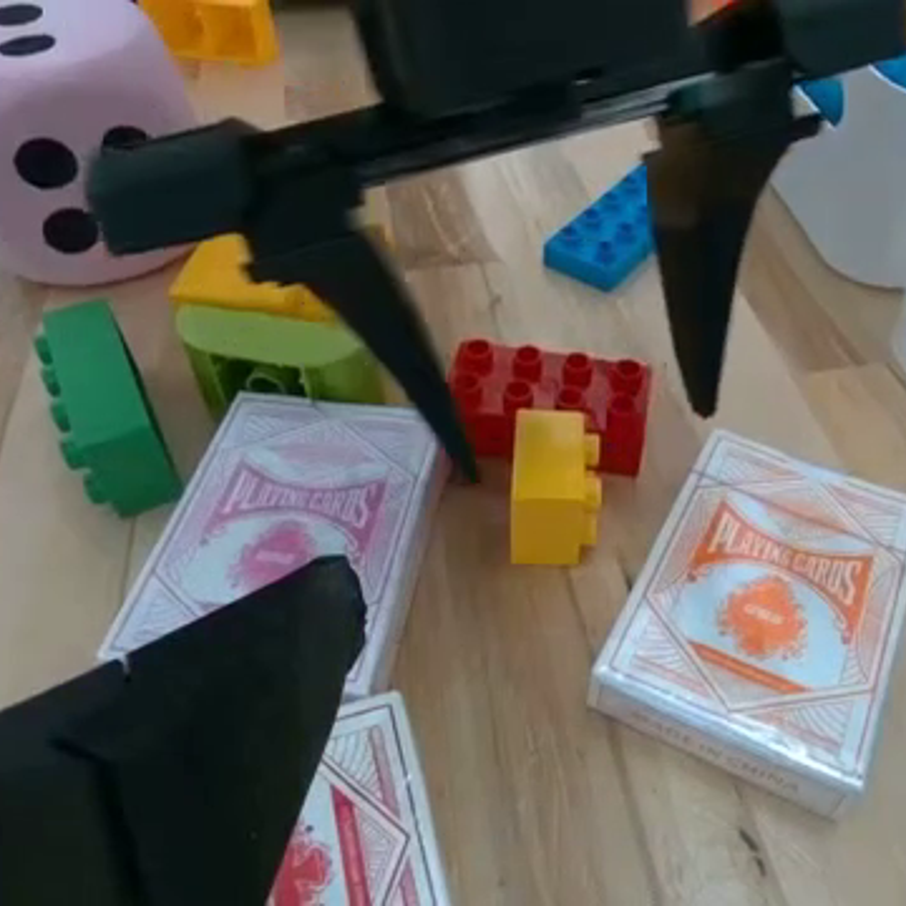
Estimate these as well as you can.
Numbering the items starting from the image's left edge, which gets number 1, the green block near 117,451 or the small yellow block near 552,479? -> the green block
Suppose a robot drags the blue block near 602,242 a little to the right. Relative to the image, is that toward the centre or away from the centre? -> away from the centre
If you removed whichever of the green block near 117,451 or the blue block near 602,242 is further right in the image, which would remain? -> the green block
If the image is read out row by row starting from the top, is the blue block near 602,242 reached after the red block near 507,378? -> no
